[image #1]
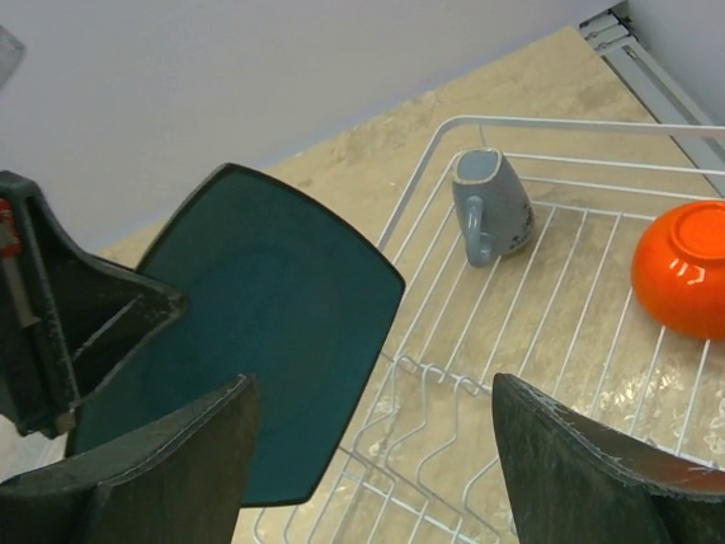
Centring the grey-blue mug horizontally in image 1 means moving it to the left.
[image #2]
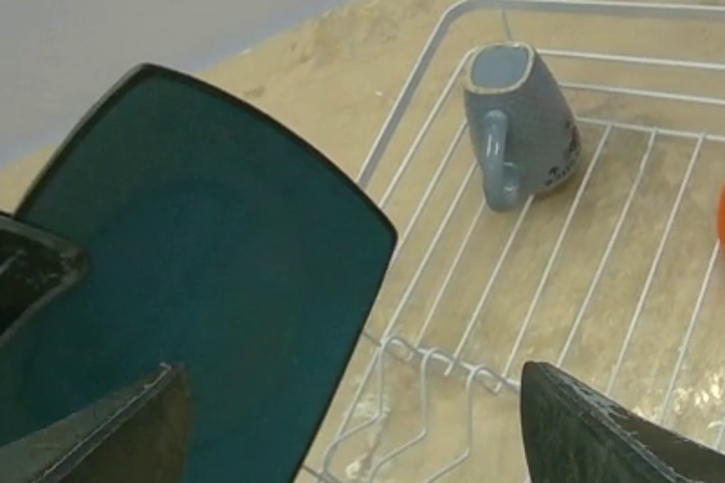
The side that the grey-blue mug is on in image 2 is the right.
